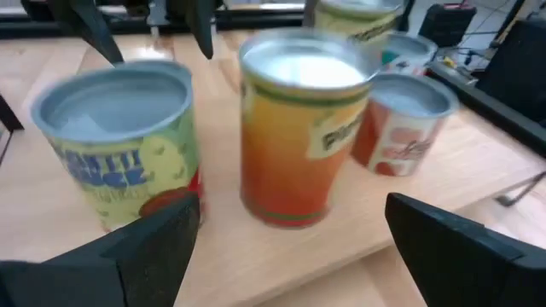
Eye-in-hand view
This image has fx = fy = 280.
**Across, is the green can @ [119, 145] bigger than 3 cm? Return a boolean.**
True

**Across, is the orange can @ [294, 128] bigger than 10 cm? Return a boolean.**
False

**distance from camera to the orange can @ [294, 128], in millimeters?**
The orange can @ [294, 128] sits about 122 mm away.

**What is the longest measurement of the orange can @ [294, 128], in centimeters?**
Estimated 12 cm.

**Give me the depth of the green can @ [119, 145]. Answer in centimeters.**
Roughly 10 cm.

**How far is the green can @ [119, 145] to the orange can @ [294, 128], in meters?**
0.07 m or so.

